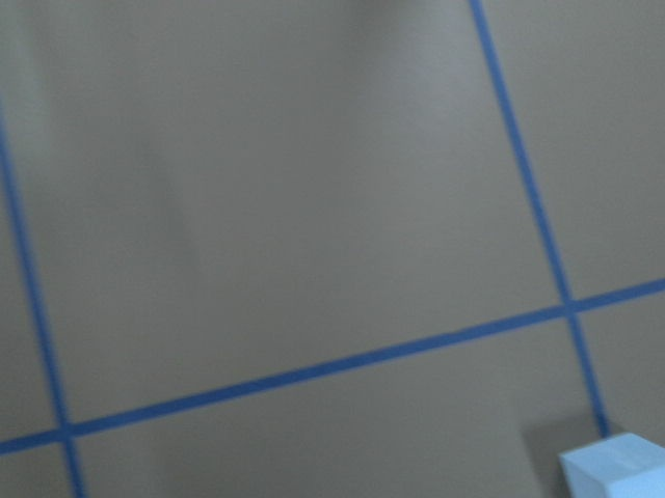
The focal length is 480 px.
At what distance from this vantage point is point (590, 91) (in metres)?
0.400

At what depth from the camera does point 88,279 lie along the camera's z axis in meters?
0.373

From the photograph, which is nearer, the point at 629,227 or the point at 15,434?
the point at 15,434

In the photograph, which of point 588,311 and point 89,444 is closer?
point 89,444

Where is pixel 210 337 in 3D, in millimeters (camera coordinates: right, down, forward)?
(-95, 67, 374)

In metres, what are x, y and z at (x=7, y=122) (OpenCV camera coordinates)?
(-0.256, -0.101, 0.379)

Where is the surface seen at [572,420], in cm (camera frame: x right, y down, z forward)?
(18.9, 13.4, 38.1)

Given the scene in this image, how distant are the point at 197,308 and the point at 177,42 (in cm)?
21.5

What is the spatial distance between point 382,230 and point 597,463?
23.3 centimetres

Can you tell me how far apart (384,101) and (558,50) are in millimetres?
153

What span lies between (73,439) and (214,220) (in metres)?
0.197

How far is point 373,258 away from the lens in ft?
1.258

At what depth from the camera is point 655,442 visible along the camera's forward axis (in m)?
0.382

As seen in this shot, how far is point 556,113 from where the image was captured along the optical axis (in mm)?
398

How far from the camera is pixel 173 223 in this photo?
1.243 ft

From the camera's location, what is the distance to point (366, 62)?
1.293 feet

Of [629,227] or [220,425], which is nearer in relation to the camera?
[220,425]

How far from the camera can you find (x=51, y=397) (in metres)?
0.365

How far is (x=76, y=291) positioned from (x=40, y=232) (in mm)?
54

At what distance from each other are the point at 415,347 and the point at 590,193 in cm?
19.2

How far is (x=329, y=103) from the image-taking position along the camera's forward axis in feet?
1.282
